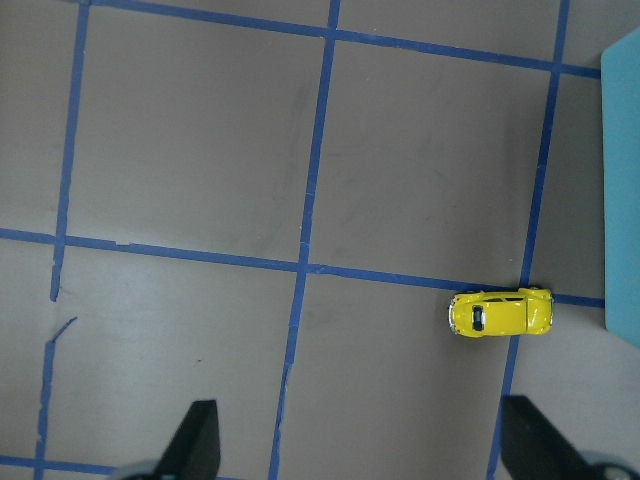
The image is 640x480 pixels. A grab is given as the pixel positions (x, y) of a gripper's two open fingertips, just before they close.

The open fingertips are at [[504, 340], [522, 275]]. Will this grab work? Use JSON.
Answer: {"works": true}

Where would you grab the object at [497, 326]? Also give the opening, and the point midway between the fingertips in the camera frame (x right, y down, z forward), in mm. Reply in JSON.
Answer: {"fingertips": [[497, 281], [498, 338]], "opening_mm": 61, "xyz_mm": [184, 73, 488]}

